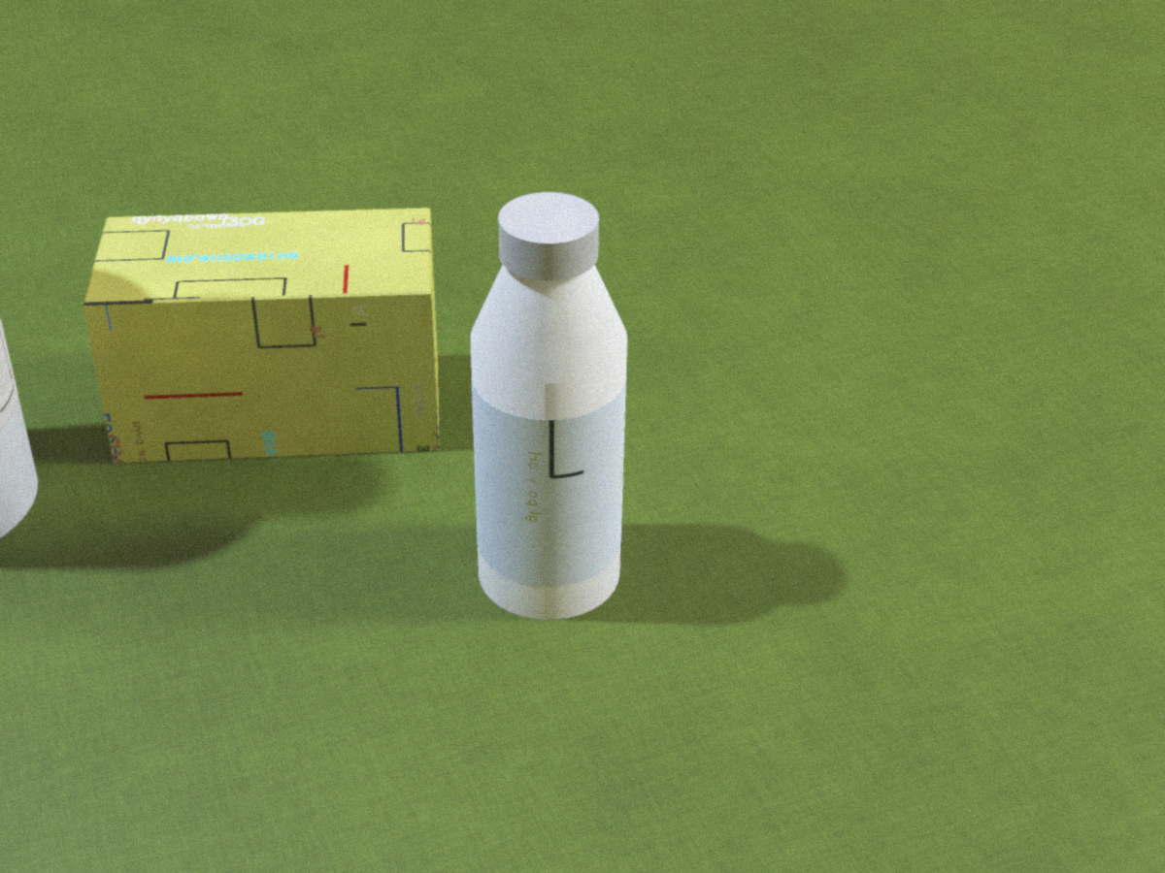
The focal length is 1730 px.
[INFO] the box at pixel x=265, y=335 camera range: 61.9 centimeters
[INFO] additional distance pixel x=635, y=201 beyond the bottle at pixel x=549, y=415: 27.7 centimeters
[INFO] range to pixel x=199, y=192: 81.1 centimeters
[INFO] farther one between pixel x=268, y=346 and pixel x=500, y=377: Pixel x=268, y=346
[INFO] depth to pixel x=74, y=339: 71.4 centimeters
[INFO] pixel x=959, y=717 camera depth: 55.1 centimeters
[INFO] range to pixel x=170, y=837: 50.9 centimeters
